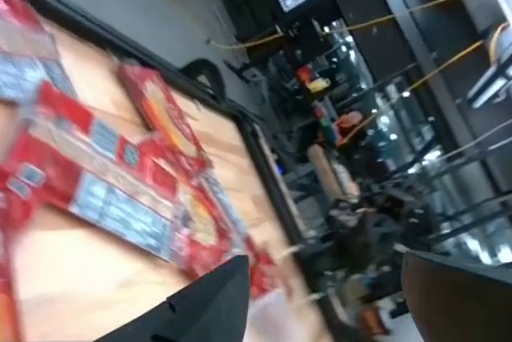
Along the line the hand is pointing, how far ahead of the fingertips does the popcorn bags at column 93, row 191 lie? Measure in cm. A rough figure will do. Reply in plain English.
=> The forward distance from the fingertips along the approach axis to the popcorn bags at column 93, row 191 is 20 cm.
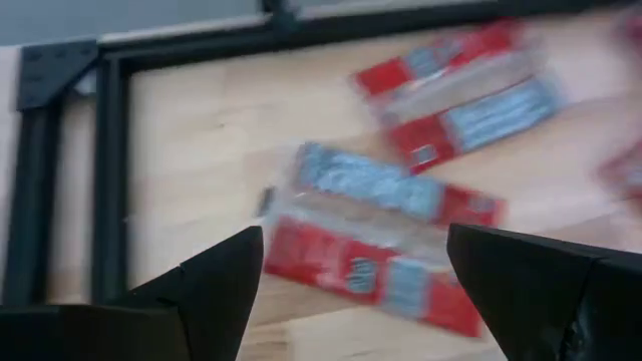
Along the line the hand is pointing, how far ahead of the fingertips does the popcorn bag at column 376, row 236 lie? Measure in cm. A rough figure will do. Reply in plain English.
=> The forward distance from the fingertips along the approach axis to the popcorn bag at column 376, row 236 is 14 cm.
